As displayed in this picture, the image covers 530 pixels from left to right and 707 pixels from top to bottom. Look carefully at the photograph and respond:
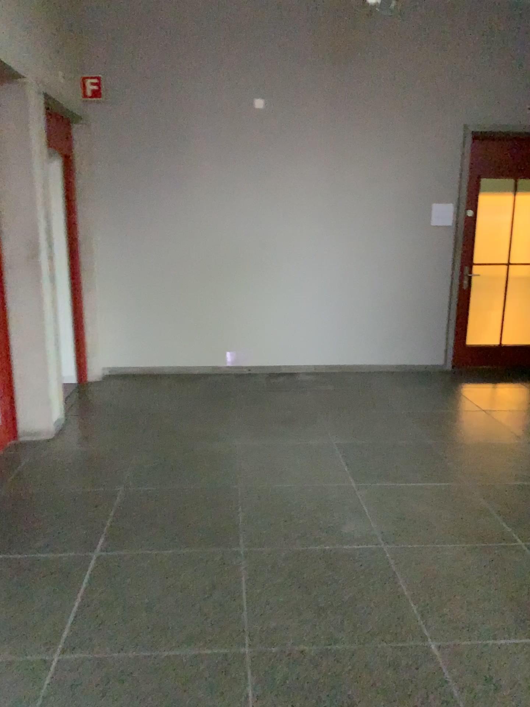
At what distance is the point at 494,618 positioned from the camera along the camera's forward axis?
90.9 inches

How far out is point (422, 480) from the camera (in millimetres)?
3539

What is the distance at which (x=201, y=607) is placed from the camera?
2355 millimetres

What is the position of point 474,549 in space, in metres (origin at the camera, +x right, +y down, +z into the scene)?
(1.01, 0.97, 2.79)

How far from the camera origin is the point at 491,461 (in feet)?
12.5

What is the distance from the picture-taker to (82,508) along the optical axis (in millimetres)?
3148

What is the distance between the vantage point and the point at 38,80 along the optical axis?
4113 mm

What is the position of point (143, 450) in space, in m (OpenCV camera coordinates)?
(-0.81, 0.71, 3.95)

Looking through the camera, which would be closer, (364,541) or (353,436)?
(364,541)

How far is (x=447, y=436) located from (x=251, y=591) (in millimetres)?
2298

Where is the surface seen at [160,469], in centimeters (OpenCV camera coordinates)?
(-65, 77, 365)

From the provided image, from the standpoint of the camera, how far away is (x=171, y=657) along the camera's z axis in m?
2.09

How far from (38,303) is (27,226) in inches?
20.7

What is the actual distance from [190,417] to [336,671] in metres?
2.76

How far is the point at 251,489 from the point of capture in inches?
134

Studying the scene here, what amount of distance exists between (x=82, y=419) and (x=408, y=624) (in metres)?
3.01

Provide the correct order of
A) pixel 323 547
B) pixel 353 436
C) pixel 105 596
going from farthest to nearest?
pixel 353 436 > pixel 323 547 > pixel 105 596

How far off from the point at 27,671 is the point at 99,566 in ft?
2.09

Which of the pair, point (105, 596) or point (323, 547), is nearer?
point (105, 596)

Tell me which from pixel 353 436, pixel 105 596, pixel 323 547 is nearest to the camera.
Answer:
pixel 105 596

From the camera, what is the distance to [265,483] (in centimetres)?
348

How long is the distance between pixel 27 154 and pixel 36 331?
3.83 ft
